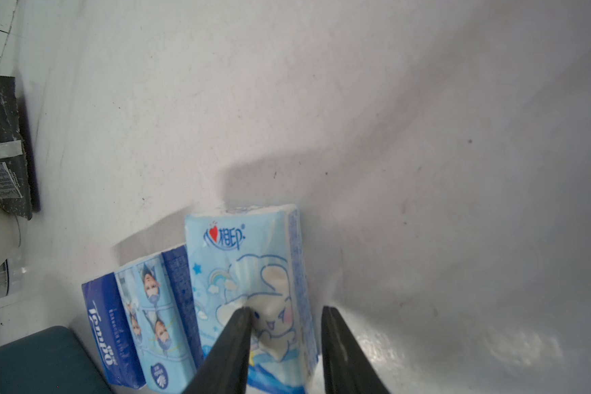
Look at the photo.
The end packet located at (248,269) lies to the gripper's left.
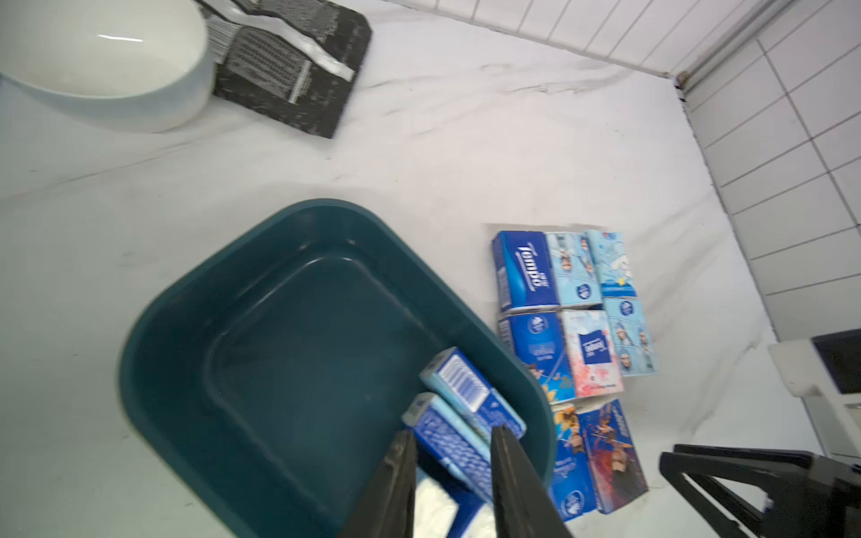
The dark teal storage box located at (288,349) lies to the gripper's left.
